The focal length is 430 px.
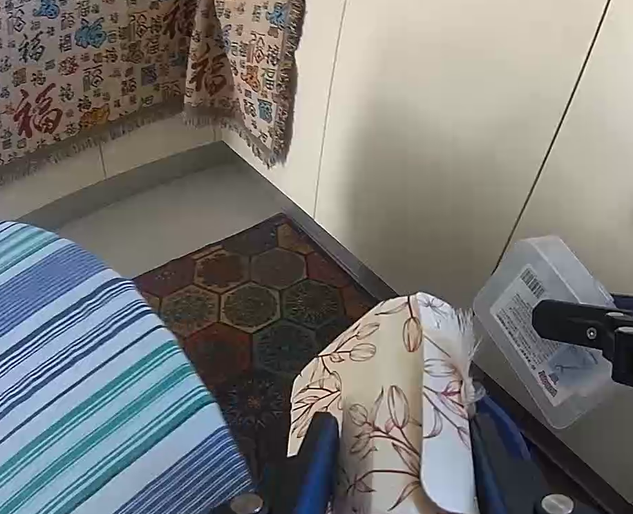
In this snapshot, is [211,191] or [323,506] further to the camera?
[211,191]

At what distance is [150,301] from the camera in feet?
2.65

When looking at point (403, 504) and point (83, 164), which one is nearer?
point (403, 504)

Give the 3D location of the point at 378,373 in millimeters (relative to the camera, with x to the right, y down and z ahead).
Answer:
(17, 33, 115)

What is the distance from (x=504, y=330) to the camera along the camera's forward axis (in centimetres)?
20.8

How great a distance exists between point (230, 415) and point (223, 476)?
518 mm

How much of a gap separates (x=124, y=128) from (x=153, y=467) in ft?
3.01

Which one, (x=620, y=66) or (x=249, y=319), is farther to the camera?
(x=249, y=319)

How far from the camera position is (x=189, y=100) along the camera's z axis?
0.89m

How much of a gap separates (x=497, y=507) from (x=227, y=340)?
0.72m

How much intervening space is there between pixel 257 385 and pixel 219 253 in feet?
1.11

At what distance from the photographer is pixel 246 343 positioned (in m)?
0.76

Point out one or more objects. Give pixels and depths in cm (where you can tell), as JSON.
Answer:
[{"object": "striped table", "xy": [13, 386]}, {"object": "patterned rug", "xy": [255, 310], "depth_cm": 81.3}]

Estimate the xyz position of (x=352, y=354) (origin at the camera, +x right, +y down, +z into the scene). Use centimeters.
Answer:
(1.1, 3.0, 12.8)

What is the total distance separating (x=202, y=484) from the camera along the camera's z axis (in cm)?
16.2

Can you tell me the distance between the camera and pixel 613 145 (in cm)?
35.1

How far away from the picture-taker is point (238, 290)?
84.9 centimetres

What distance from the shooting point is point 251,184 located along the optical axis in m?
1.13
